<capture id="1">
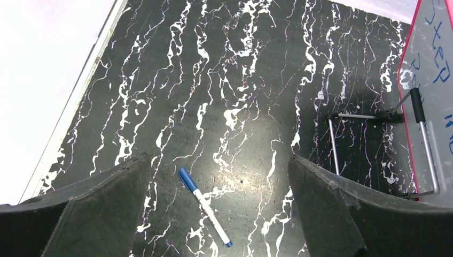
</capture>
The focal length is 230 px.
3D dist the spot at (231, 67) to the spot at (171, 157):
21 cm.
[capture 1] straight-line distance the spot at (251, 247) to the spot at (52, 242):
34 cm.
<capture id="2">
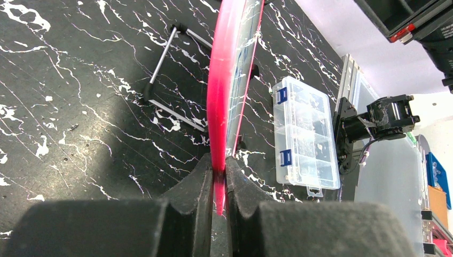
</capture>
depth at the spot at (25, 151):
22 cm.
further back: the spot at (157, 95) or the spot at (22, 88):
The spot at (157, 95).
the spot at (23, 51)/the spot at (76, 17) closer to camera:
The spot at (23, 51).
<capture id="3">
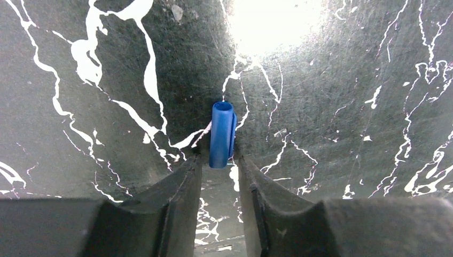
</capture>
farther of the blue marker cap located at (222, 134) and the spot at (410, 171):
The spot at (410, 171).
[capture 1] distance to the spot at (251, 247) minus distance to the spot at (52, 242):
29 cm.
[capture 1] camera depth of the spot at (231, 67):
45 cm.
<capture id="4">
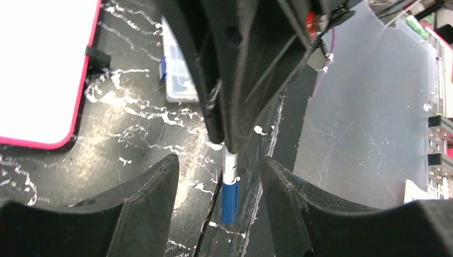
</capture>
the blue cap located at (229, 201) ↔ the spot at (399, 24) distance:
78 cm.
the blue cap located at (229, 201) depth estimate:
18 cm.
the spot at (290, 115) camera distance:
43 cm.
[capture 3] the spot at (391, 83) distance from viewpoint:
14 cm.
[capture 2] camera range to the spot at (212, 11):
42 cm.
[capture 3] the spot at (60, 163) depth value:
13 cm.
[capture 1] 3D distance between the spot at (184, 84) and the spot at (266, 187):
23 cm.
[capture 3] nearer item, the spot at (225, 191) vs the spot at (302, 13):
The spot at (302, 13).
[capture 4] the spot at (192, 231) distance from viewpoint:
32 cm.
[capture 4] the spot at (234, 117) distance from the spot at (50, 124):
23 cm.
